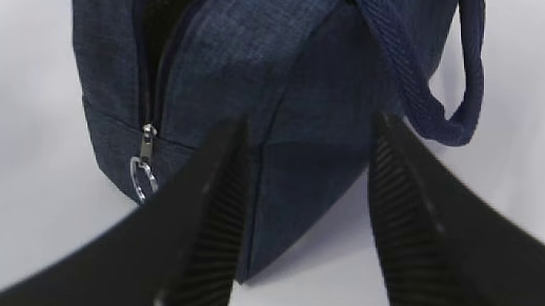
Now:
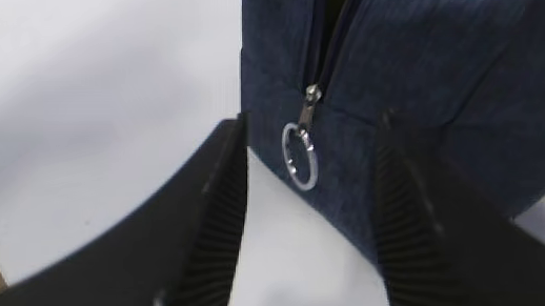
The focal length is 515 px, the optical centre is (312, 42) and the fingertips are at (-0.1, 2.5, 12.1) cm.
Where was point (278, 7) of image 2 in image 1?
[108, 62]
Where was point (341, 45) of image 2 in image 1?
[164, 92]
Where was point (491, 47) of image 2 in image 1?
[276, 89]
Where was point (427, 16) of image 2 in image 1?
[225, 69]
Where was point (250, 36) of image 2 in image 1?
[88, 86]
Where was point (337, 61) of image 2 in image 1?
[164, 105]
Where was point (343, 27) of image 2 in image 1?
[163, 79]
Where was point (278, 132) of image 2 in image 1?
[126, 165]
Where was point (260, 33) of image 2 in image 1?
[96, 83]
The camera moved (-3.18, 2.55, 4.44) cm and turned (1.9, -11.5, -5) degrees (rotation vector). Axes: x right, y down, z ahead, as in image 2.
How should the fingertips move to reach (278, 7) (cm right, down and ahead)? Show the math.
Match in image 1: (108, 62)
Lens distortion: small
With the camera's turn undone = (108, 62) rotated by (-1.9, 11.5, 5) degrees = (218, 65)
Parallax in x = 218 - 278 = -60 px
Pixels from centre = 218 - 312 = -94 px
Depth = (focal length * move right - pixels from centre * move ahead) / parallax = (515 * (-3.18) - (-94) * 4.44) / (-60) = (-1637.7 - (-417.36)) / (-60) = -1220.34 / (-60) = 20.3 cm
Right of the camera = (x - centre x) * depth / focal length = (278 - 312) * 20.3 / 515 = -1.3 cm
Down from the camera = (y - centre y) * depth / focal length = (7 - 42) * 20.3 / 515 = -1.4 cm
From the fingertips = (right, down, depth) - fingertips = (-1.3, -1.4, 20.3) - (-0.1, 2.5, 12.1) = (-1.2, -3.9, 8.2) cm
Would closing now pinch that exact spot? no
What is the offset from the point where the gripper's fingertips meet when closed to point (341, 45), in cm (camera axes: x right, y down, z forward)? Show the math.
Match in image 1: (164, 92)
Lens distortion: small
With the camera's turn undone = (164, 92) rotated by (-1.9, 11.5, 5) degrees = (266, 99)
Parallax in x = 266 - 341 = -75 px
Pixels from centre = 266 - 312 = -46 px
Depth = (focal length * move right - pixels from centre * move ahead) / parallax = (515 * (-3.18) - (-46) * 4.44) / (-75) = (-1637.7 - (-204.24)) / (-75) = -1433.46 / (-75) = 19.1 cm
Right of the camera = (x - centre x) * depth / focal length = (341 - 312) * 19.1 / 515 = 1.1 cm
Down from the camera = (y - centre y) * depth / focal length = (45 - 42) * 19.1 / 515 = 0.1 cm
From the fingertips = (right, down, depth) - fingertips = (1.1, 0.1, 19.1) - (-0.1, 2.5, 12.1) = (1.2, -2.4, 7.0) cm
Would closing now pinch that exact spot? no
